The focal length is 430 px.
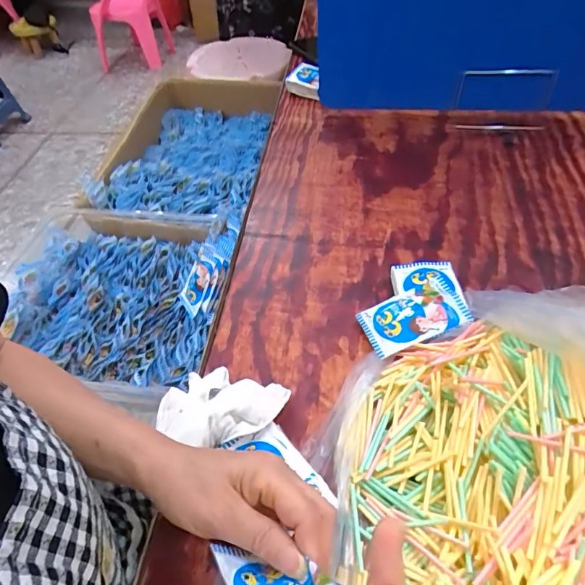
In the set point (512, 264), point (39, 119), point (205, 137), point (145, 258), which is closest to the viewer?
point (512, 264)

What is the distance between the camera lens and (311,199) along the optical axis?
2.120 ft

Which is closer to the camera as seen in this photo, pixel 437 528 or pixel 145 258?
pixel 437 528

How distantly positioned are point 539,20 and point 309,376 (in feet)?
1.656

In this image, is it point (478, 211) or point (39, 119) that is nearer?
point (478, 211)

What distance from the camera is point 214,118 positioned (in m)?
1.091

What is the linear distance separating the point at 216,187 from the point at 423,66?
421mm

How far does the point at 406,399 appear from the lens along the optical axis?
1.331 feet

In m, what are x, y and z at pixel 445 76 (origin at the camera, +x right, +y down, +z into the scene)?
(0.246, -0.347, 0.696)

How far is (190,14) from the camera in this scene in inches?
90.19

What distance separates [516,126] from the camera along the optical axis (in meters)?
0.740

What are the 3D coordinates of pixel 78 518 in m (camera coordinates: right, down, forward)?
(-0.113, 0.120, 0.230)

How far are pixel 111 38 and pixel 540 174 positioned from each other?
7.687ft

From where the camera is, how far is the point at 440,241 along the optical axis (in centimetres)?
56.8

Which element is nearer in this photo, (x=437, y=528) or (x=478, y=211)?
(x=437, y=528)

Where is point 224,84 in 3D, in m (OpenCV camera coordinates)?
(-0.176, -0.535, 1.113)

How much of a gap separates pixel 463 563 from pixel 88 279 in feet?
2.179

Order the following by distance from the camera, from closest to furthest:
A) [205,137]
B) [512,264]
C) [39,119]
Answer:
[512,264] < [205,137] < [39,119]

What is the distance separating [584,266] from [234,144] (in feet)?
2.607

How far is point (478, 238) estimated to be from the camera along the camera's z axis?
56.9 cm

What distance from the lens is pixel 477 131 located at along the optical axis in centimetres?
74.2

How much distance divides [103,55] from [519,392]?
2.575 metres

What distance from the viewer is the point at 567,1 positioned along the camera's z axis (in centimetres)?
47.8
